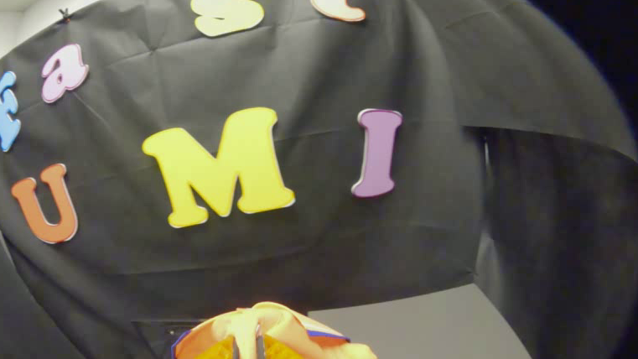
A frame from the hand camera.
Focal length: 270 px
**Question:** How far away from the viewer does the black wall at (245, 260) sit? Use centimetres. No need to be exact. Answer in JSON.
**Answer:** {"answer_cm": 77}

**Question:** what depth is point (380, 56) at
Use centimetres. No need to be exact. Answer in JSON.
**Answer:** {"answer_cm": 74}

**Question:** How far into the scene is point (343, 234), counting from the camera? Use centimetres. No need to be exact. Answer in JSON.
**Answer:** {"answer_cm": 83}

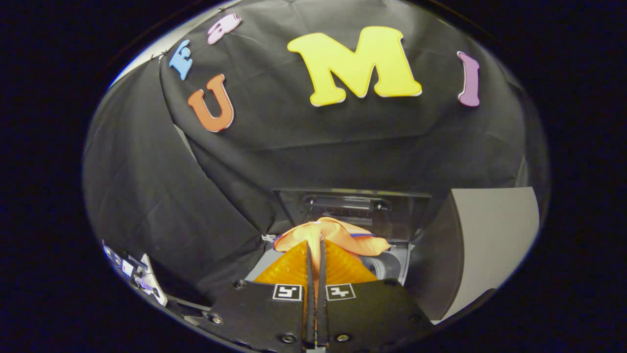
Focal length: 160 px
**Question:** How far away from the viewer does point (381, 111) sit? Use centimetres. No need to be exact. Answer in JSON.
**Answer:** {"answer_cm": 46}

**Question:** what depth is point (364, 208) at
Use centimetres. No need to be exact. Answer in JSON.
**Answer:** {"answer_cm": 31}

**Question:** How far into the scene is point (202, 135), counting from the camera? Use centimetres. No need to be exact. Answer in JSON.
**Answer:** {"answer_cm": 69}

